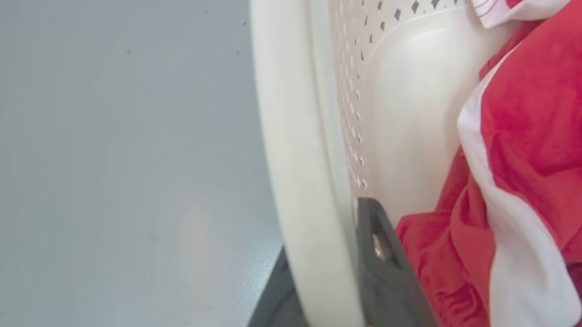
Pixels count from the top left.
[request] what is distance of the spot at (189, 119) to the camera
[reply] Maybe 37.2 cm.
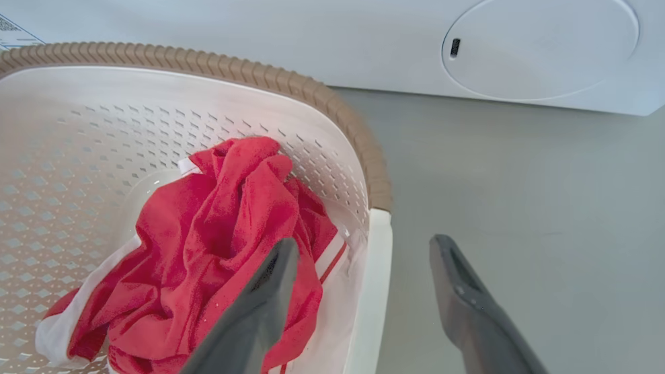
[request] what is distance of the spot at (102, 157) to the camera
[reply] Maybe 27.6 cm.
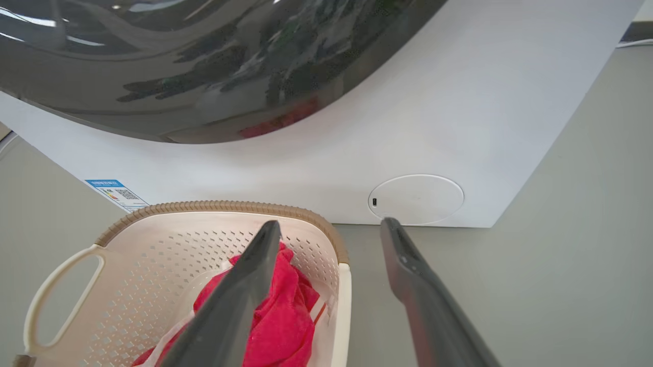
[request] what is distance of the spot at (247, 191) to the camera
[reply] Maybe 33.7 cm.
